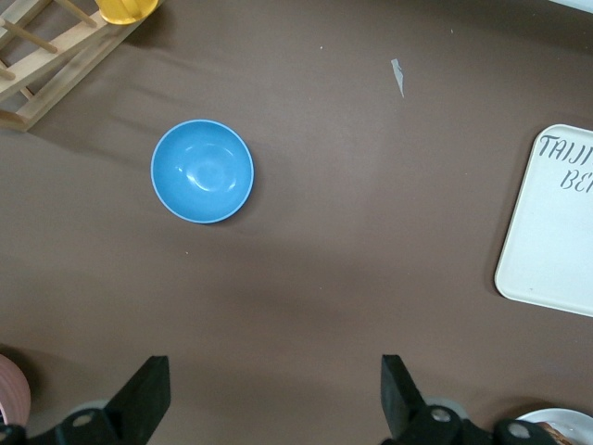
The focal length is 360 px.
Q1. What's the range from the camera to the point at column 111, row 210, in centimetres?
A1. 52.8 centimetres

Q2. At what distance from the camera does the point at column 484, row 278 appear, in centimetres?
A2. 54.7 centimetres

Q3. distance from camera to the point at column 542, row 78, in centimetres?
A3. 51.1 centimetres

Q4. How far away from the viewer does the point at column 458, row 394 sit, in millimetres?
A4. 571 millimetres

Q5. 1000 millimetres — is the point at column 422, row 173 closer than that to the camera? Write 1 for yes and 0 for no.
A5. 1

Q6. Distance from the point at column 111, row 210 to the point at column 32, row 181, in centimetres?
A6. 12.2 centimetres

